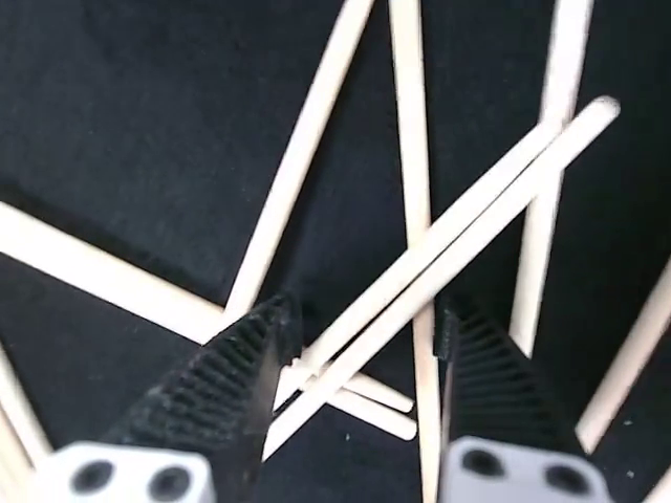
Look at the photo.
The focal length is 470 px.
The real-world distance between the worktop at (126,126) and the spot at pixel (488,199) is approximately 90 mm.
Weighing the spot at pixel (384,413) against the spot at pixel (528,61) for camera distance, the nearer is the spot at pixel (528,61).
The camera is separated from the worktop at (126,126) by 117 mm.
